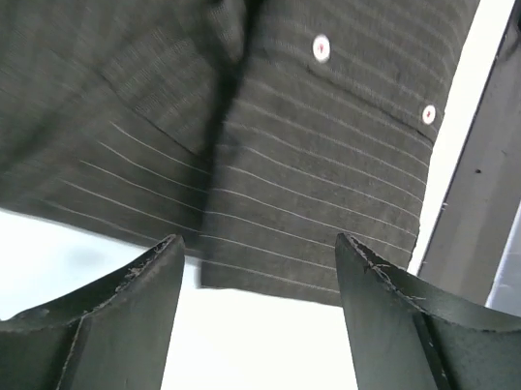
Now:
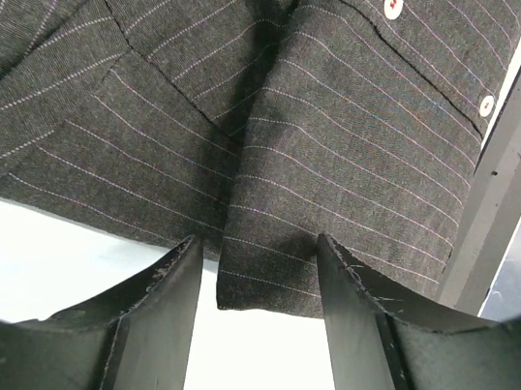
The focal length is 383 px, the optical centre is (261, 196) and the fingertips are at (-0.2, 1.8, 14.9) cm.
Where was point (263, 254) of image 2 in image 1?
[231, 246]
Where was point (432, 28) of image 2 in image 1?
[361, 60]
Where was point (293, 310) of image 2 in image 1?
[260, 289]
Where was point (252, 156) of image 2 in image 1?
[217, 174]
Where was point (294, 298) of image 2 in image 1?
[260, 280]
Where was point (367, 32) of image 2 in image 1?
[302, 72]
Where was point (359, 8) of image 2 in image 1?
[292, 55]
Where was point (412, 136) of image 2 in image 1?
[356, 147]
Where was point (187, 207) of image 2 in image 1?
[176, 217]
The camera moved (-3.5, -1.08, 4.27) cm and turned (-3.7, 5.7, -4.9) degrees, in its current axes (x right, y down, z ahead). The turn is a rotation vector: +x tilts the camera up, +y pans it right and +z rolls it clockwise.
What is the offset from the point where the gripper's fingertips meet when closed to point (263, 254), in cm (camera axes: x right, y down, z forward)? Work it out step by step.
Match in image 1: (231, 246)
Lens distortion: small
Corrected for the turn = (231, 246) rotated by (3.7, -5.7, 4.9) degrees = (189, 217)
Disparity in x = 189 - 263 = -74 px
Pixels from centre = 189 - 261 = -72 px
Depth = (focal length * move right - pixels from centre * move ahead) / disparity = (383 * (-3.5) - (-72) * 4.27) / (-74) = (-1340.5 - (-307.44)) / (-74) = -1033.06 / (-74) = 14.0 cm
Right of the camera = (x - centre x) * depth / focal length = (263 - 261) * 14.0 / 383 = 0.1 cm
Down from the camera = (y - centre y) * depth / focal length = (254 - 196) * 14.0 / 383 = 2.1 cm
From the fingertips = (right, down, depth) - fingertips = (0.1, 2.1, 14.0) - (-0.2, 1.8, 14.9) = (0.3, 0.3, -0.9) cm
Between the fingers? yes
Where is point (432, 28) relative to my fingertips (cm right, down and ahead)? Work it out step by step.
Match in image 1: (361, 60)
Lens distortion: small
Corrected for the turn = (361, 60) rotated by (3.7, -5.7, 4.9) degrees = (335, 42)
Disparity in x = 335 - 432 = -97 px
Pixels from centre = 335 - 261 = 74 px
Depth = (focal length * move right - pixels from centre * move ahead) / disparity = (383 * (-3.5) - 74 * 4.27) / (-97) = (-1340.5 - 315.98) / (-97) = -1656.48 / (-97) = 17.1 cm
Right of the camera = (x - centre x) * depth / focal length = (432 - 261) * 17.1 / 383 = 7.6 cm
Down from the camera = (y - centre y) * depth / focal length = (28 - 196) * 17.1 / 383 = -7.5 cm
From the fingertips = (right, down, depth) - fingertips = (7.6, -7.5, 17.1) - (-0.2, 1.8, 14.9) = (7.8, -9.3, 2.2) cm
Between the fingers? no
